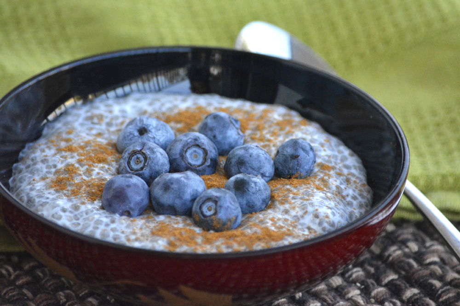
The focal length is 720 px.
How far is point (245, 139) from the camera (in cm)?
22.6
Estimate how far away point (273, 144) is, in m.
0.220
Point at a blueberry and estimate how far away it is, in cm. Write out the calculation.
Location: (145, 132)
Edges: (118, 136), (172, 130)
Apparent span = sqrt((172 - 118)^2 + (136 - 130)^2) = 54 px
Actual span: about 1.6 cm
Distance from the camera = focal length * actual span / apparent span = 720 * 1.6 / 54 = 21.3 cm
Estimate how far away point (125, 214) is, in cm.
18.6
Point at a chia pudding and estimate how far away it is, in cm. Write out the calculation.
Location: (95, 159)
Edges: (15, 165), (368, 187)
Apparent span = sqrt((368 - 15)^2 + (187 - 165)^2) = 354 px
Actual span: about 10.0 cm
Distance from the camera = focal length * actual span / apparent span = 720 * 10.0 / 354 = 20.3 cm
